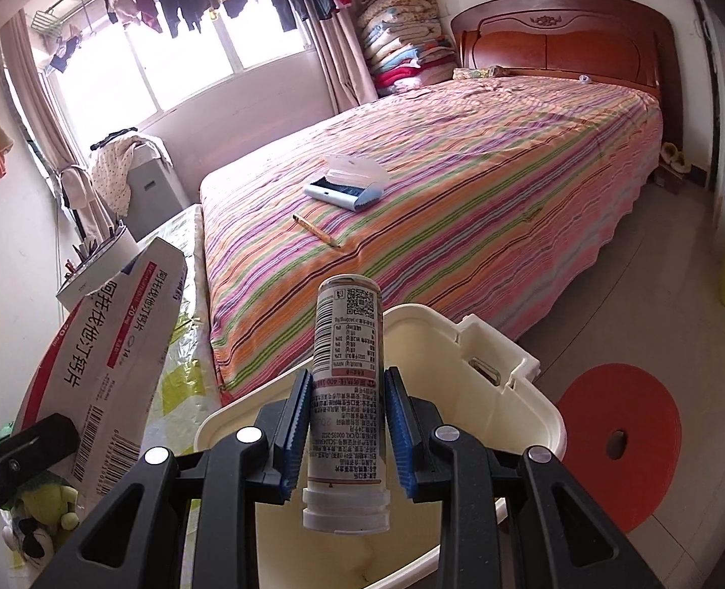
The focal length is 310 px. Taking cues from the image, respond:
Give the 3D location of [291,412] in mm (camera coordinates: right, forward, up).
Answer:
(-22, 90, -37)

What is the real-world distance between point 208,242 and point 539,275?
68.8cm

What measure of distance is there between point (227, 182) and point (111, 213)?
1308mm

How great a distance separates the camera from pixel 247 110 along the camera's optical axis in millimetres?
2231

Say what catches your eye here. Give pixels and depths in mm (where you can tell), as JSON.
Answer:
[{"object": "pencil case", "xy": [348, 188], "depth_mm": 447}, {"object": "white tablet tube", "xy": [348, 384], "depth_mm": 107}, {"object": "open cream trash bin", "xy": [509, 409], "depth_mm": 187}, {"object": "orange disc", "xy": [620, 430]}, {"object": "striped bed", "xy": [449, 198], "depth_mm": 397}]

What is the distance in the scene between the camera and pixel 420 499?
6.5 cm

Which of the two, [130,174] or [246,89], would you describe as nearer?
[130,174]

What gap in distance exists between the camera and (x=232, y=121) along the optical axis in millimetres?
2214

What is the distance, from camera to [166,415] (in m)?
0.239

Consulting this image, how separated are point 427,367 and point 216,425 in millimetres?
181

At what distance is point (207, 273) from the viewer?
49.6 centimetres

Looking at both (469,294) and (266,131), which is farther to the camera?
(266,131)

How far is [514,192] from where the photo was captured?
0.434 metres

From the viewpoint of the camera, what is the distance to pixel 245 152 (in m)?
2.408

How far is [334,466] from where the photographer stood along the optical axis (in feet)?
0.297

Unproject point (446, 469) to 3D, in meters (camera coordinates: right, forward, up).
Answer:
(0.022, 0.070, -0.046)

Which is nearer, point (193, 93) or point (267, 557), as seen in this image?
point (267, 557)

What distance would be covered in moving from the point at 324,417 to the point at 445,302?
0.357 m
